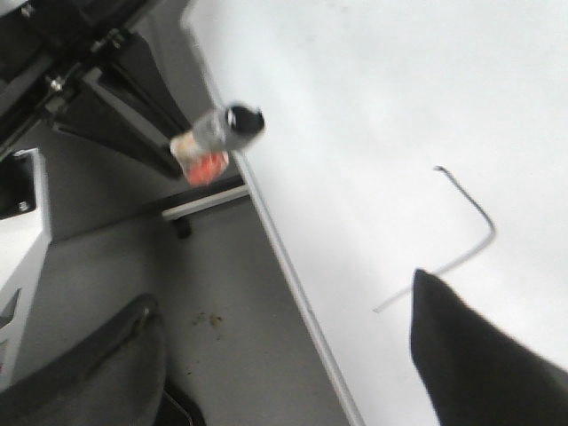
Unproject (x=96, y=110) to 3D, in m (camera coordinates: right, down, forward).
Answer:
(-0.095, -0.047, 0.225)

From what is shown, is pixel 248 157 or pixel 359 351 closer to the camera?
pixel 359 351

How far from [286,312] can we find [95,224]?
605 millimetres

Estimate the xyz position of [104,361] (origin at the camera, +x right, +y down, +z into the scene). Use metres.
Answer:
(-0.032, 0.029, 0.081)

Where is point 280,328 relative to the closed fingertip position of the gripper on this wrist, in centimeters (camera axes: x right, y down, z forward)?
(-0.4, 29.6, 102.1)

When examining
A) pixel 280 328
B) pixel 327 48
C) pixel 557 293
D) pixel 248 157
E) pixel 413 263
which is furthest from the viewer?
pixel 280 328

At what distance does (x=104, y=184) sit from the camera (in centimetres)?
112.9

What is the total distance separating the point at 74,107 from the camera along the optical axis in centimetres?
22.4

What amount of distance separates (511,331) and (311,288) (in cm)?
21.3

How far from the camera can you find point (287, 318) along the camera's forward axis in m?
1.15

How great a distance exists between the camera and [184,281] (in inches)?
48.25

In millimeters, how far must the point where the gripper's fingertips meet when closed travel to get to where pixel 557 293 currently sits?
260

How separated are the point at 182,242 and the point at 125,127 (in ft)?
3.57

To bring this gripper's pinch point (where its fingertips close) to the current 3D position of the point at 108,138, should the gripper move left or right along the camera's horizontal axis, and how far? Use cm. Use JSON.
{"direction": "left", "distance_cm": 9.1}

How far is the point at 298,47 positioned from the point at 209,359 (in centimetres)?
85.6

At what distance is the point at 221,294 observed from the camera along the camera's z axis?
119.8 cm

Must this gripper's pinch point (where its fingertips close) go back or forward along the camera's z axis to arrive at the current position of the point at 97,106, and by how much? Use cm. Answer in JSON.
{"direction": "forward", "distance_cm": 10.9}

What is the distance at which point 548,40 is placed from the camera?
0.31m

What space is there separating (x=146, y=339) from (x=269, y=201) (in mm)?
457

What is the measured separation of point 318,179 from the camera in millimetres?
485

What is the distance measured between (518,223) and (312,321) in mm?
244

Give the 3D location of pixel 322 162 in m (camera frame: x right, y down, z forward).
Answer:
(0.046, -0.044, 0.479)

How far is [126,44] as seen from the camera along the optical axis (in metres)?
0.24

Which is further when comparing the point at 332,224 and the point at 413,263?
the point at 332,224

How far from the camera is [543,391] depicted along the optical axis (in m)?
0.07

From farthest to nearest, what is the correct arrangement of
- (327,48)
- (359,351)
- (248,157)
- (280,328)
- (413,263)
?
(280,328) → (248,157) → (327,48) → (359,351) → (413,263)

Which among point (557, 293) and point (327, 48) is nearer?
point (557, 293)
